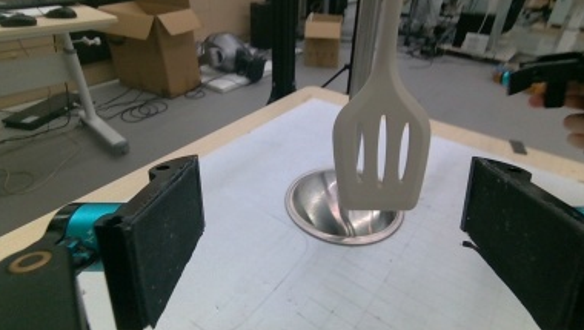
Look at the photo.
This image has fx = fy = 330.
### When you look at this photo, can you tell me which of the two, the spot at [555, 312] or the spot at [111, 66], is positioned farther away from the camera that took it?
the spot at [111, 66]

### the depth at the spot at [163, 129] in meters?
1.88m

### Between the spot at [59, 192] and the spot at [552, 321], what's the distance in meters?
1.70m

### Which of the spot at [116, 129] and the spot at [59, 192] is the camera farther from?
the spot at [116, 129]

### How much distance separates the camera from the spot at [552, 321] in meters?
0.07m

